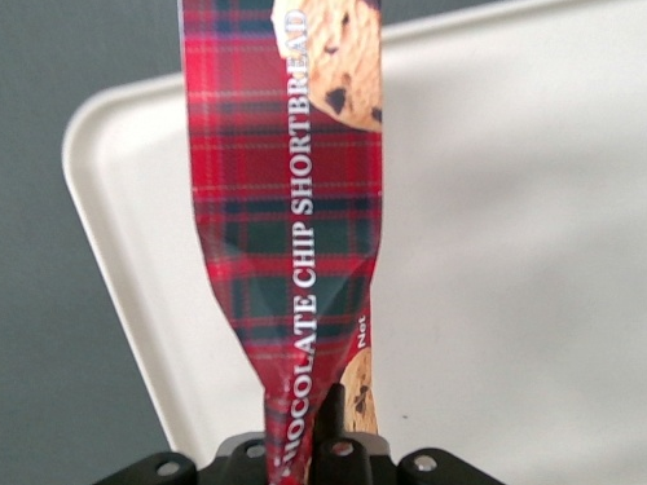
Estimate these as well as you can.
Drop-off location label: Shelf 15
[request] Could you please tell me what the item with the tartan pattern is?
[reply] It is a package of chocolate chip shortbread.
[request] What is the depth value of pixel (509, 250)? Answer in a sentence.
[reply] The depth of pixel (509, 250) is 9.1 inches.
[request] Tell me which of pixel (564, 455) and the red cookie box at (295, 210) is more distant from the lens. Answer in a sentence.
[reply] Between pixel (564, 455) and the red cookie box at (295, 210), the object deeper in the scene is pixel (564, 455).
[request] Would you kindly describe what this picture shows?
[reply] A black gripper is holding a red tartan package of chocolate chip shortbread above a white tray on a dark grey surface.
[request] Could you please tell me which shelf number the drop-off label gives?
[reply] The drop-off label gives shelf number 15.
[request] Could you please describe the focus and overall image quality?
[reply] Slightly soft, but readable
